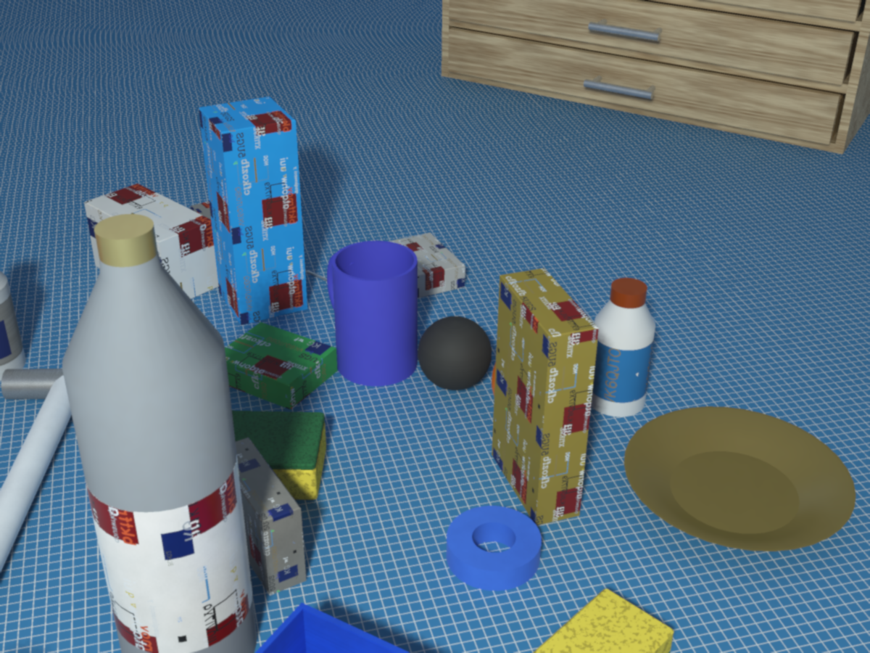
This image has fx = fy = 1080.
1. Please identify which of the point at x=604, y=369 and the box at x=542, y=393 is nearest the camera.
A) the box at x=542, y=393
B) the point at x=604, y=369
A
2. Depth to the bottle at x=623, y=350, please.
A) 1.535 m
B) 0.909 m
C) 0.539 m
B
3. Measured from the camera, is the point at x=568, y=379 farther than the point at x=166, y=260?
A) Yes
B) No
B
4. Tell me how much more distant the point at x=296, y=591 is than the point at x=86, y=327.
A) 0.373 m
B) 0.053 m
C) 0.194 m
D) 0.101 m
C
